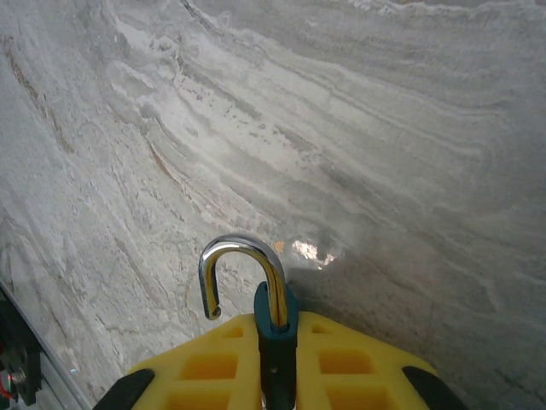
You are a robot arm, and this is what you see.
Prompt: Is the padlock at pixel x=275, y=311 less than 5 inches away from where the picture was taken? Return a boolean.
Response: True

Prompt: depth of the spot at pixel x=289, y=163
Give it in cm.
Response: 9.6

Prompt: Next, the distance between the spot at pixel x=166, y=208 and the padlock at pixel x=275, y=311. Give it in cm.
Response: 7.3

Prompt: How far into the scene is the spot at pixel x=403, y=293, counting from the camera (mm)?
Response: 81

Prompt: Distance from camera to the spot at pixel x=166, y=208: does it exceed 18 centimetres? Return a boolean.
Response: False

